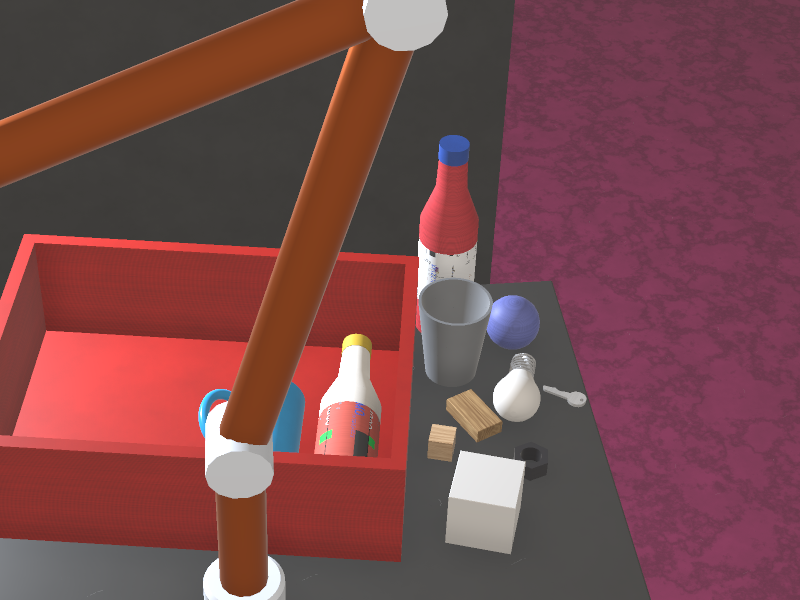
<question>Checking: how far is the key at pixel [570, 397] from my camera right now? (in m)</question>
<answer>about 1.71 metres</answer>
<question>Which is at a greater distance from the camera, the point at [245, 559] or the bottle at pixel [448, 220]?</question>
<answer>the bottle at pixel [448, 220]</answer>
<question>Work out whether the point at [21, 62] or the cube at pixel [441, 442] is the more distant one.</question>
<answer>the point at [21, 62]</answer>
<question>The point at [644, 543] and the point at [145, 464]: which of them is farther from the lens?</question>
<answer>the point at [644, 543]</answer>
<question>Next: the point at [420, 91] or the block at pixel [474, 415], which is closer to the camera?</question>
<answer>the block at pixel [474, 415]</answer>
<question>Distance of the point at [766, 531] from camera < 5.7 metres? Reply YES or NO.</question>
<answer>YES</answer>
